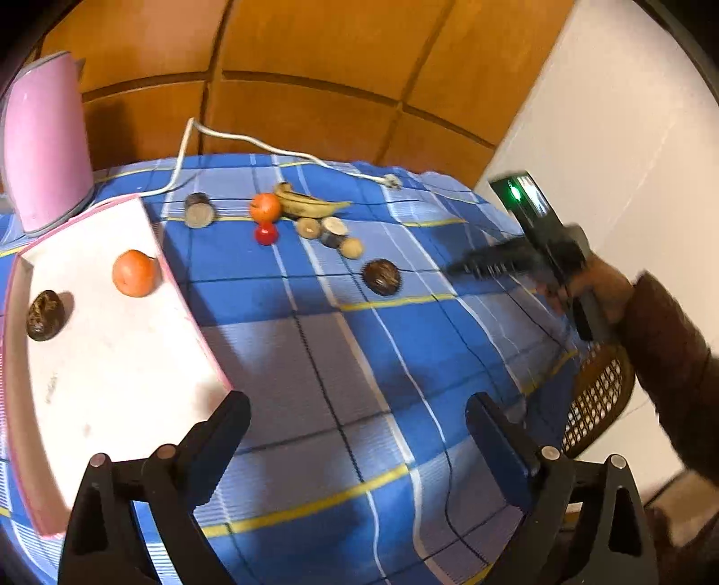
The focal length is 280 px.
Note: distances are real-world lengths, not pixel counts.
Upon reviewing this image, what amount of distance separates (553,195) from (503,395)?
0.646m

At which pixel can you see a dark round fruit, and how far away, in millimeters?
[382, 278], 290 millimeters

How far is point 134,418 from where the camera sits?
0.133m

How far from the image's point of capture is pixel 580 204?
0.511 metres

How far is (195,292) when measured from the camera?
0.718ft

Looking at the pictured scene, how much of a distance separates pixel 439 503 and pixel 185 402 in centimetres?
21.0

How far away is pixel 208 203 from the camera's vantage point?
0.260m

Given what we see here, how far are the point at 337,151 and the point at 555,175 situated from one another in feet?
1.936

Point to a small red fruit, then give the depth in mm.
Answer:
[265, 234], 280 mm

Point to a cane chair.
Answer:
(597, 400)

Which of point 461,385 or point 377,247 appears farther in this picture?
point 377,247

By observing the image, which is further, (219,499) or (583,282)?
(583,282)

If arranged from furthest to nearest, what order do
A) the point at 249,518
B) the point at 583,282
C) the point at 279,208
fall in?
the point at 279,208 → the point at 583,282 → the point at 249,518

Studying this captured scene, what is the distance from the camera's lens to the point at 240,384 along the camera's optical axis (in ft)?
0.606

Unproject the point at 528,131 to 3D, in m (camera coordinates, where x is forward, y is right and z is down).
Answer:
(0.563, 0.500, -0.536)

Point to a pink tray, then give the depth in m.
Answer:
(179, 296), 0.175 m

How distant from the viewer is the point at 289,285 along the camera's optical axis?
0.265 meters

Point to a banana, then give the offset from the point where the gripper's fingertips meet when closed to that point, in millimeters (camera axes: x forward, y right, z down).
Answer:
[310,205], offset (174, -55, -162)

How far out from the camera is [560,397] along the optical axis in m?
0.275

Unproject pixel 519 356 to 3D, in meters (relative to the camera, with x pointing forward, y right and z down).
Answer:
(0.306, 0.205, 0.054)

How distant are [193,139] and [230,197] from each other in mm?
204

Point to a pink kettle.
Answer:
(43,144)

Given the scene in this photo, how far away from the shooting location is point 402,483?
0.572 feet
